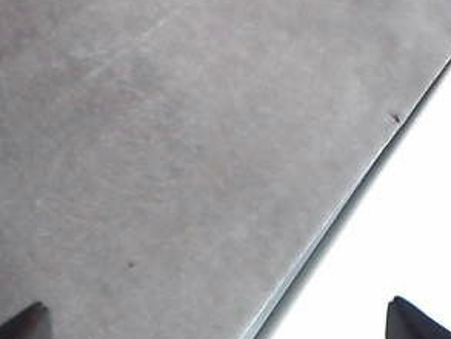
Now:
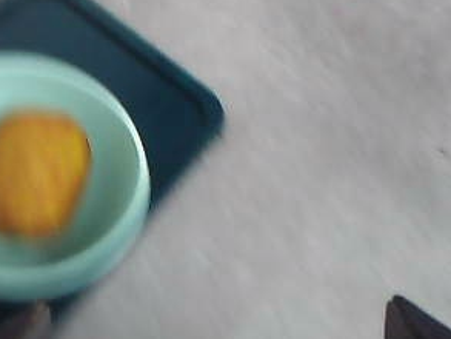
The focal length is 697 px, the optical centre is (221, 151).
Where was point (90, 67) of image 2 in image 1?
out of view
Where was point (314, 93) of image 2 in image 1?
out of view
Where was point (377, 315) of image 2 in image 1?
[252, 20]
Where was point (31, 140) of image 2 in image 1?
out of view
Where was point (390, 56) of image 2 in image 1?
out of view
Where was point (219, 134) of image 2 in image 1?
out of view
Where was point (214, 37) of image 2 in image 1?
out of view
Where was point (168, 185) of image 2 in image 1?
out of view
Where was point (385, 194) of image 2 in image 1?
out of view
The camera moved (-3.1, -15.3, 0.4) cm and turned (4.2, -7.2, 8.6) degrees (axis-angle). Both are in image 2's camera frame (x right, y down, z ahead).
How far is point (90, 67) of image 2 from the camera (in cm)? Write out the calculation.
Same point in image 1: out of view, so can't triangulate
Depth by eye ≈ 45.0 cm
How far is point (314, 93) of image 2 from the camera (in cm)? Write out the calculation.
Same point in image 1: out of view, so can't triangulate
Depth by eye ≈ 49.4 cm
